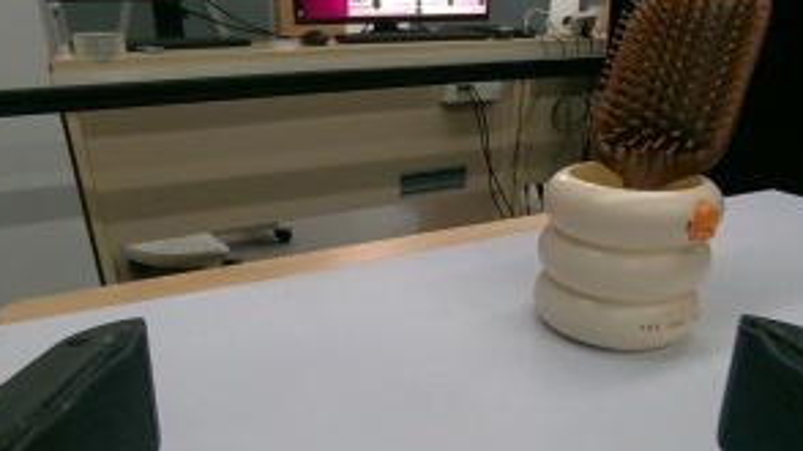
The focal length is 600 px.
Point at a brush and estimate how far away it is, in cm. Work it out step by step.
Position in the image: (692, 34)
Endpoints: (610, 59), (742, 102)
Size in the image = √((742 − 610)² + (102 − 59)²) = 139 px
Physical size ≈ 8.0 cm
Distance = focal length × physical size ÷ size in the image = 600 × 8.0 ÷ 139 = 34.5 cm
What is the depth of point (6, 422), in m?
0.06
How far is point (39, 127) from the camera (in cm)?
122.3
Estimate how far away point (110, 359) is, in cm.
7.8
